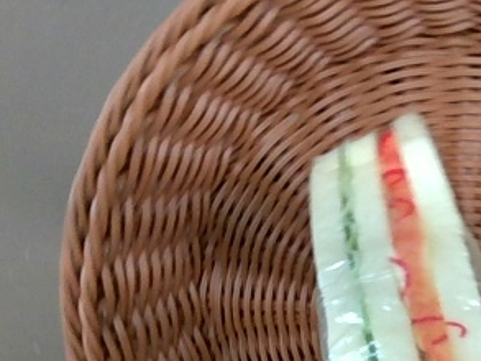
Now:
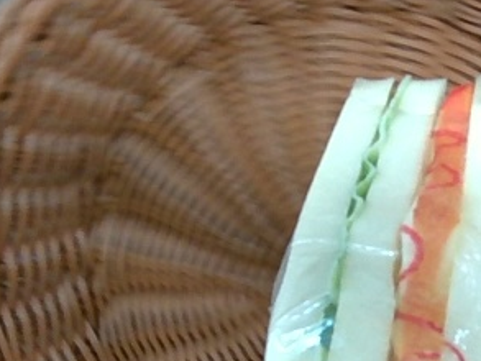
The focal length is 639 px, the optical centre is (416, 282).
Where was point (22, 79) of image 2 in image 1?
[138, 151]
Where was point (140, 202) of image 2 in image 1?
[244, 249]
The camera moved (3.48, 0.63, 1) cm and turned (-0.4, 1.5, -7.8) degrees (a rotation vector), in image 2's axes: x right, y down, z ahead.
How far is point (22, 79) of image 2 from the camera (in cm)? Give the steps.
In image 1: (138, 151)
Lens distortion: small
Without the rotation = (138, 151) rotated by (0.4, -1.5, 7.8) degrees = (138, 107)
Parallax in x = 138 - 22 = 116 px
Pixels from centre = 138 - 416 = -278 px
Depth = (focal length * move right - pixels from centre * move ahead) / parallax = (639 * 3.48 - (-278) * 1) / 116 = (2223.72 - (-278)) / 116 = 2501.72 / 116 = 21.6 cm
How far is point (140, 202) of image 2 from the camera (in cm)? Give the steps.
In image 1: (244, 249)
Lens distortion: small
Without the rotation = (244, 249) rotated by (0.4, -1.5, 7.8) degrees = (232, 220)
Parallax in x = 232 - 140 = 92 px
Pixels from centre = 232 - 416 = -184 px
Depth = (focal length * move right - pixels from centre * move ahead) / parallax = (639 * 3.48 - (-184) * 1) / 92 = (2223.72 - (-184)) / 92 = 2407.72 / 92 = 26.2 cm
